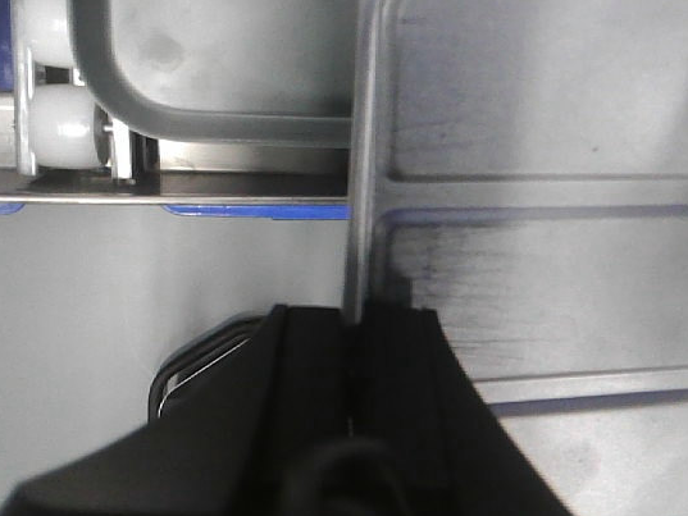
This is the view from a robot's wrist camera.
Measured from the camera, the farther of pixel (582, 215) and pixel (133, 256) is pixel (133, 256).
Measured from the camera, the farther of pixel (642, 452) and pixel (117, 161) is pixel (117, 161).
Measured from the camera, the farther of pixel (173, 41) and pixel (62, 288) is pixel (62, 288).
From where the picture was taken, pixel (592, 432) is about sixteen centimetres away.
